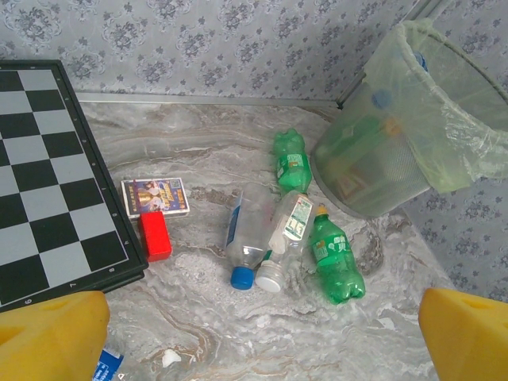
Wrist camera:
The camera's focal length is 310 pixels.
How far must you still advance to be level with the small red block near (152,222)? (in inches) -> Moving straight along its axis, the tool tip reaches the level of the small red block near (152,222) after 11.2in.
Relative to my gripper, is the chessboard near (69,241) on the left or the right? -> In this image, the chessboard near (69,241) sits on the gripper's left.
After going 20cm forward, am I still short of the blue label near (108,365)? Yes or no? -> no
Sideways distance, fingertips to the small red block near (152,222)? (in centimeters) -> The lateral move that lines the hand up with the small red block near (152,222) is 14.4cm left.
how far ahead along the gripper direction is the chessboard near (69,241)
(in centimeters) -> Counting only the direction the gripper points, the chessboard near (69,241) is ahead of the jaw tips by 21.7cm.
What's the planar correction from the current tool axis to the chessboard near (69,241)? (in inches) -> The in-plane displacement from the gripper axis to the chessboard near (69,241) amounts to 8.5in left and 5.1in down.
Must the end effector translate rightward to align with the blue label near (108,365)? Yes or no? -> no
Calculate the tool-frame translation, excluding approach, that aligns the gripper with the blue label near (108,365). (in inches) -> To line the gripper up with the blue label near (108,365) in its own frame, it should move 5.7in left and 8.0in down.
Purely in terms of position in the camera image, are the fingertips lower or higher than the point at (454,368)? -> In the camera image, the fingertips appear higher than the point at (454,368).
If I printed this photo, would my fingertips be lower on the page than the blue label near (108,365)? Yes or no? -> No.
